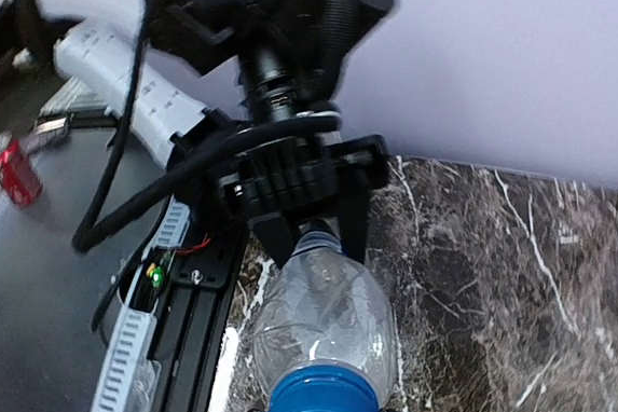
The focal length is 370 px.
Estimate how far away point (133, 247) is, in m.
0.437
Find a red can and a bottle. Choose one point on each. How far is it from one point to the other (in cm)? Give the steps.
Red can: pixel (9, 165), depth ~ 40.5 cm
Bottle: pixel (325, 325), depth ~ 11.2 cm
Difference across the image ~ 48.4 cm
Depth difference = 40.5 - 11.2 = 29.3 cm
Straight-line distance = sqrt(difference across the image**2 + depth difference**2) = sqrt(48.4**2 + 29.3**2) = 56.6 cm
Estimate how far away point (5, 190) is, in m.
0.431
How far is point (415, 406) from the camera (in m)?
0.334
